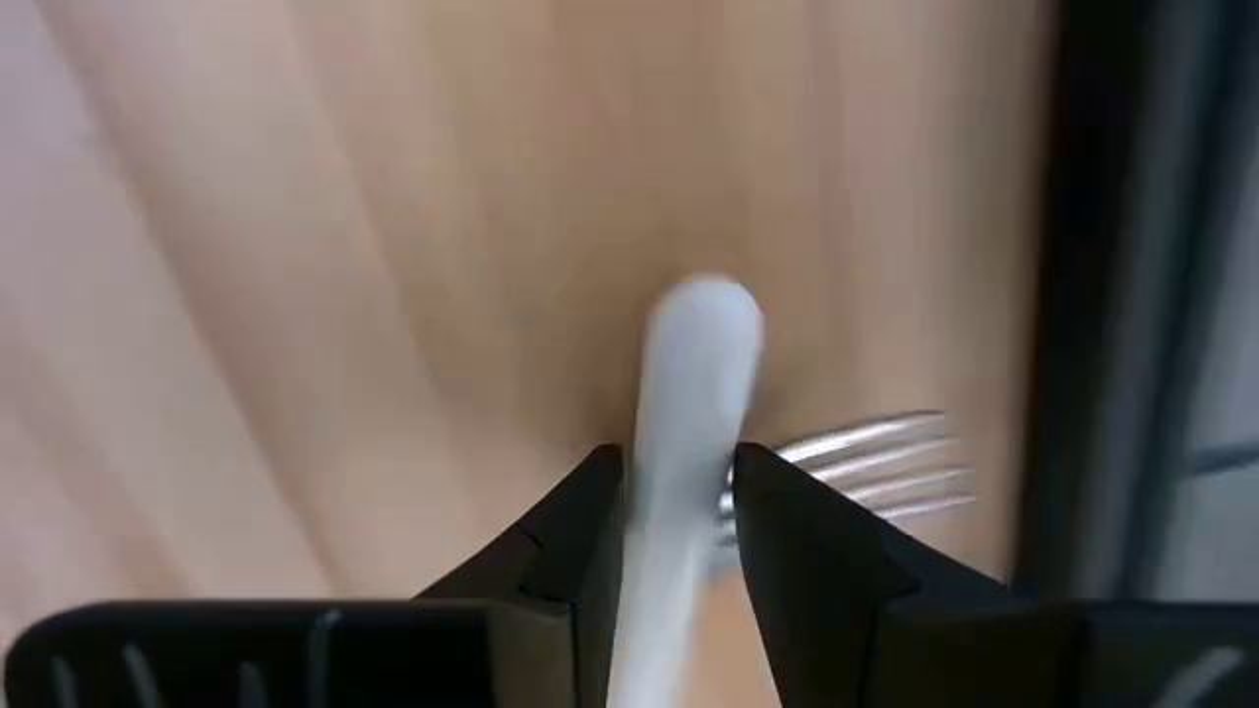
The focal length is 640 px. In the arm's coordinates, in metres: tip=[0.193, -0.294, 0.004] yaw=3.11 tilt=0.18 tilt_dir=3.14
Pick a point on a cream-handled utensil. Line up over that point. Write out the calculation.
Cream-handled utensil: at (687, 433)
Where the gripper would land: (677, 451)
Error right in the picture ≈ 0.001 m
Error up in the picture ≈ 0.003 m
Picture right, in the arm's axes = (cos(yaw), sin(yaw)) = (cos(3.11), sin(3.11)) = (-1.000, 0.032)
Picture up, in the arm's axes = (-sin(yaw), cos(yaw)) = (-0.032, -1.000)
Move = error right × picture right + error up × picture up = 0.001 × (-1.000, 0.032) + 0.003 × (-0.032, -1.000) = (-0.001, -0.003) m
New position = tip + move = (0.193, -0.294) + (-0.001, -0.003) = (0.192, -0.297) m
Distance to move = √((-0.001)² + (-0.003)²) = 0.003 m
Lined up to begin with (within 0.02 m)? 0.003 < 0.02, so yes
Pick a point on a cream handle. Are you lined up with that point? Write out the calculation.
Cream handle: at (693, 394)
Where the gripper would land: (677, 451)
Error right in the picture ≈ 0.002 m
Error up in the picture ≈ 0.011 m
Picture right, in the arm's axes = (cos(yaw), sin(yaw)) = (cos(3.11), sin(3.11)) = (-1.000, 0.032)
Picture up, in the arm's axes = (-sin(yaw), cos(yaw)) = (-0.032, -1.000)
Move = error right × picture right + error up × picture up = 0.002 × (-1.000, 0.032) + 0.011 × (-0.032, -1.000) = (-0.002, -0.011) m
New position = tip + move = (0.193, -0.294) + (-0.002, -0.011) = (0.191, -0.305) m
Distance to move = √((-0.002)² + (-0.011)²) = 0.011 m
Lined up (within 0.02 m)? 0.011 < 0.02, so yes
